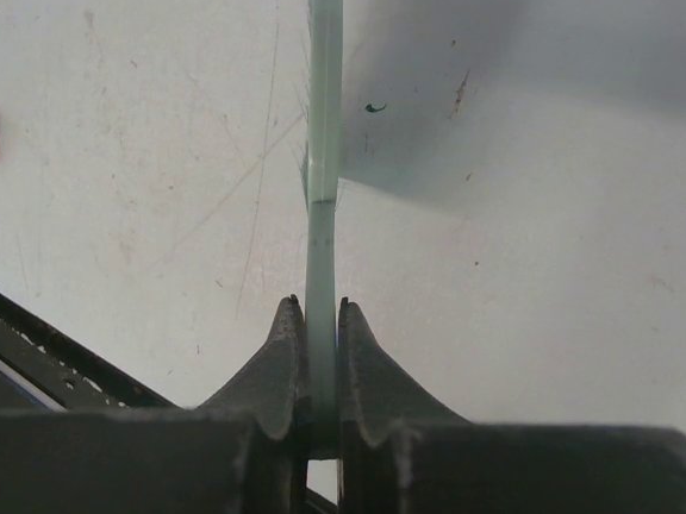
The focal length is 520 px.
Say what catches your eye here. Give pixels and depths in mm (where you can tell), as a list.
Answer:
- table (560, 324): 251 mm
- brush (324, 145)

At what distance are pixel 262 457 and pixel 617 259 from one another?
0.763 ft

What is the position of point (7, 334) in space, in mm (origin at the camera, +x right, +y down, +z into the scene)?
(-332, 77, 498)

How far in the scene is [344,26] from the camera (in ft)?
0.90

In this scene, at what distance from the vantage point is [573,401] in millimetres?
255

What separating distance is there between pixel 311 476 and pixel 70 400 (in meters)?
0.49

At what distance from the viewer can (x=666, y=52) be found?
21.0 centimetres

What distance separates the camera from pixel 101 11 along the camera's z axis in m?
0.36

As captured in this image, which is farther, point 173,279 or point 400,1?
point 173,279

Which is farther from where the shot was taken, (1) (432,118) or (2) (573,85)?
(1) (432,118)

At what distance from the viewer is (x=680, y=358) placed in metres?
0.23

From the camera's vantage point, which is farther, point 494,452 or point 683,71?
point 683,71

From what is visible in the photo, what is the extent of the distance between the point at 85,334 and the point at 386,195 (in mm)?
310

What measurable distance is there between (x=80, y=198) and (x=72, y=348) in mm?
144

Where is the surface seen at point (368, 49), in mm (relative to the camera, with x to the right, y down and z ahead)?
(13, -110, 270)

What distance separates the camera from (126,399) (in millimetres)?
429

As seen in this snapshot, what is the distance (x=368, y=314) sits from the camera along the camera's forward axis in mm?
301

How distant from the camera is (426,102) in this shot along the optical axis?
261mm
